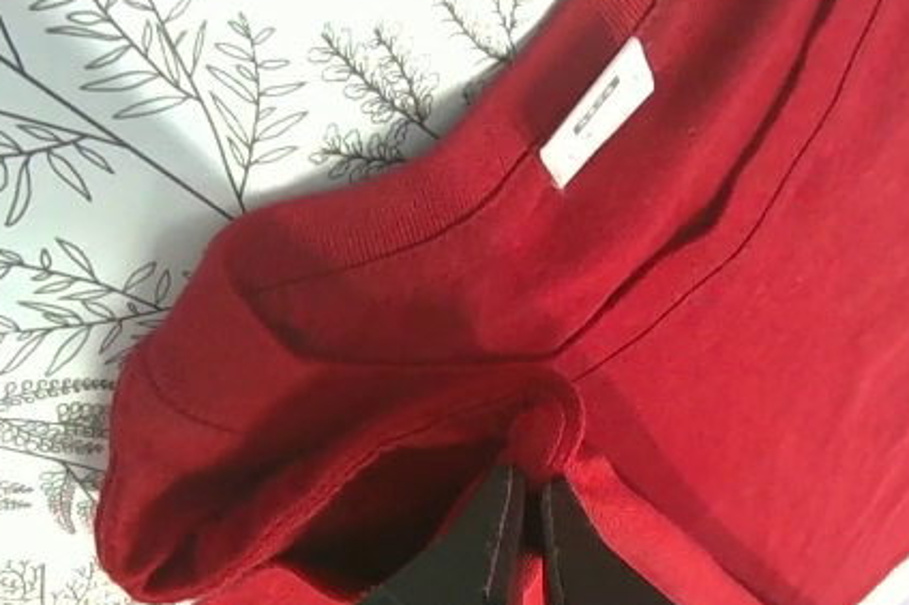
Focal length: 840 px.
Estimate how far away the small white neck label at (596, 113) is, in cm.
15.5
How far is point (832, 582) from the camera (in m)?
0.56
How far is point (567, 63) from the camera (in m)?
0.15
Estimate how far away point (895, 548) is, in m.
0.61
